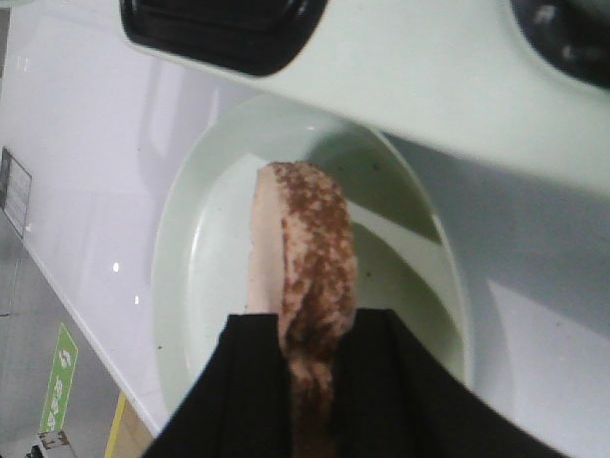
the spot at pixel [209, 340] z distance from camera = 0.262 m
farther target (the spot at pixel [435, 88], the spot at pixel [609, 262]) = the spot at pixel [609, 262]
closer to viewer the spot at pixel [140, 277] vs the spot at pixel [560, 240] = the spot at pixel [560, 240]
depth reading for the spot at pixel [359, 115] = 0.127 m
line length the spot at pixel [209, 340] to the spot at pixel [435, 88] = 0.194 m
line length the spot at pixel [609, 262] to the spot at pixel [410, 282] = 0.061 m
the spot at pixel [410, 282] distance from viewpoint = 0.175 m
